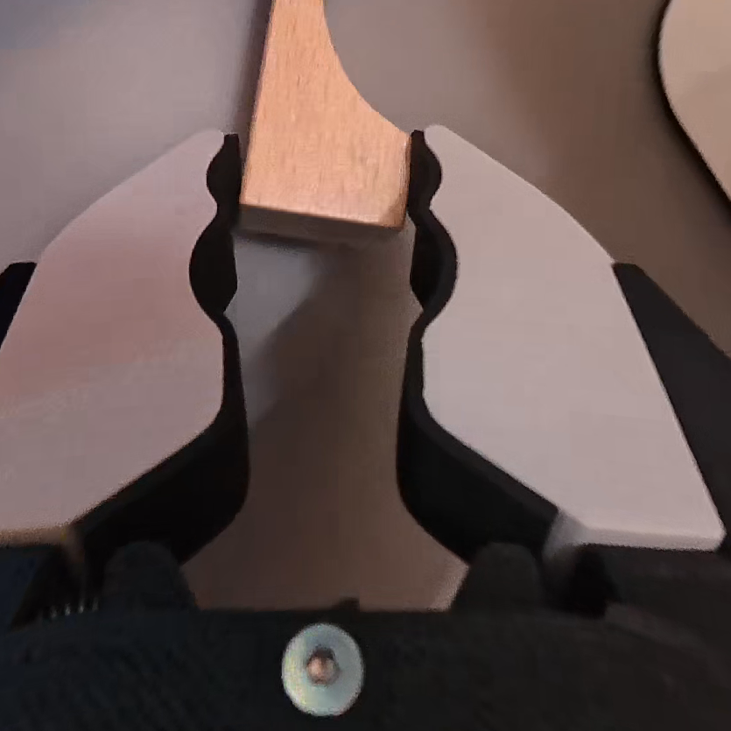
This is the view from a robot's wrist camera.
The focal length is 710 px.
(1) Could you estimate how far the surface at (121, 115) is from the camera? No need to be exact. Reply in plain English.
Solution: I'd estimate 0.14 m.
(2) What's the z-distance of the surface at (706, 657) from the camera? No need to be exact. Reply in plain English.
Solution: Estimated at 0.06 m.
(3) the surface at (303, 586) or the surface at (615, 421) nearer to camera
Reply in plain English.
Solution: Looks like the surface at (615, 421).
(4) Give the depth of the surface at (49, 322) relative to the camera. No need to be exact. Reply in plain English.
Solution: Roughly 0.08 m from the viewpoint.
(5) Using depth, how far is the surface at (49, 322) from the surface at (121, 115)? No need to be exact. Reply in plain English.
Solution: About 0.08 m.
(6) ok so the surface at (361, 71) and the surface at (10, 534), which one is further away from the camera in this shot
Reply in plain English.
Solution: The surface at (361, 71) sits farther back.
